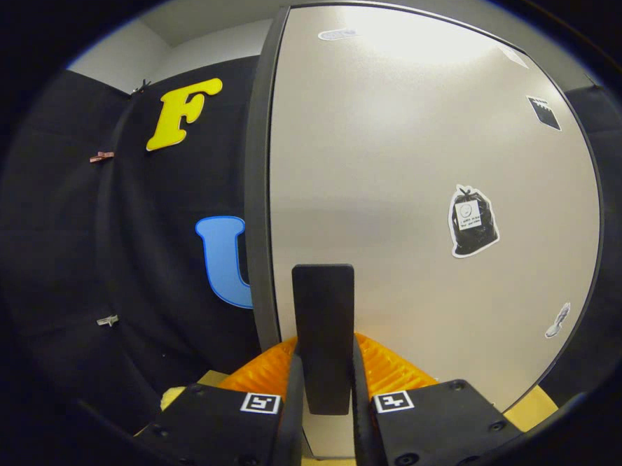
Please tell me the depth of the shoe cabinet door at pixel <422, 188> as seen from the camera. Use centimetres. It's roughly 11.8 centimetres from the lens.
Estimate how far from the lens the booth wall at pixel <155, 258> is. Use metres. Estimated at 0.628 metres.
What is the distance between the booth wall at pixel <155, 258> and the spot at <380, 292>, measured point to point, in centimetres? Looks like 74.8 centimetres.
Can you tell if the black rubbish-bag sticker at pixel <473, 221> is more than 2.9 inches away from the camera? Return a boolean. True
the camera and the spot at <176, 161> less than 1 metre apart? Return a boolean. True
